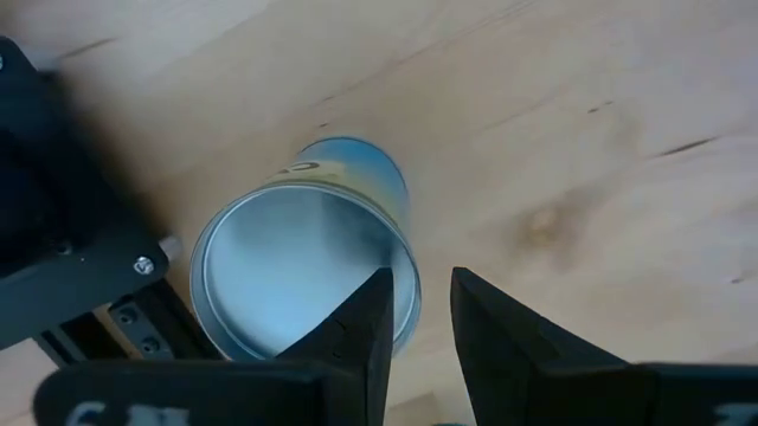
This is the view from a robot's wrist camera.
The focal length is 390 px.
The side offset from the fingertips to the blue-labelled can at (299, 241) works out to thirty-six millimetres left.
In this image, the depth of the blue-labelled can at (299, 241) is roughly one hundred twenty millimetres.
